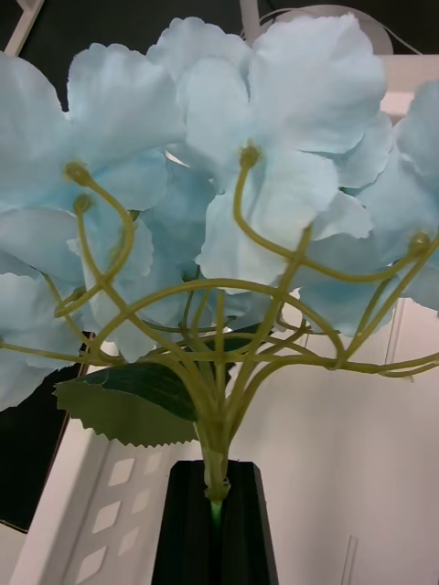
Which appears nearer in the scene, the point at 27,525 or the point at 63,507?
the point at 63,507

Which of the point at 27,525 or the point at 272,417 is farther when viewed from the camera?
the point at 27,525

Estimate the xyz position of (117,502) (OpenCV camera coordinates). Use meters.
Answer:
(-0.059, 0.124, 0.211)

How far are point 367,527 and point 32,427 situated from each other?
0.880 ft

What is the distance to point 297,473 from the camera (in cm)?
24.2

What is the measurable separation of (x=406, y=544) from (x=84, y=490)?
0.639ft

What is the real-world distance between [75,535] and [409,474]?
0.659 ft

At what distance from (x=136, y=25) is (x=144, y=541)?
5.848ft

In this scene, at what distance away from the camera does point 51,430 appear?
300 mm

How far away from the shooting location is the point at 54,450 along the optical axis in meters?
0.294

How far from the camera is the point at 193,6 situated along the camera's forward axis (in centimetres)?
138.6

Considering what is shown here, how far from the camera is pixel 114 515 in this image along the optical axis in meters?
0.211

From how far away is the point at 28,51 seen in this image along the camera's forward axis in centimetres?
158.6

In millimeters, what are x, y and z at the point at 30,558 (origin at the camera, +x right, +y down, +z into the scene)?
(-88, 125, 167)

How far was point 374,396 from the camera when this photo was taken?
0.245 m

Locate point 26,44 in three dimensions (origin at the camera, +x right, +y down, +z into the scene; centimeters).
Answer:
(-86.5, -112.6, 160.3)

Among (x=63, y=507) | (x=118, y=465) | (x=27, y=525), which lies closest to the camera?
(x=63, y=507)

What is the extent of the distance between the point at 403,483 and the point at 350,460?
34 millimetres

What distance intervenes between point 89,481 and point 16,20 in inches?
85.86

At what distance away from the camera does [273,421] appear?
0.256 metres

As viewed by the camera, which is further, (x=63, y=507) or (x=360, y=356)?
(x=360, y=356)

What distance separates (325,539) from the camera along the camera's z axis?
0.228m

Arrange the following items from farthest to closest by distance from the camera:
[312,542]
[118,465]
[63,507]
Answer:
[312,542]
[118,465]
[63,507]
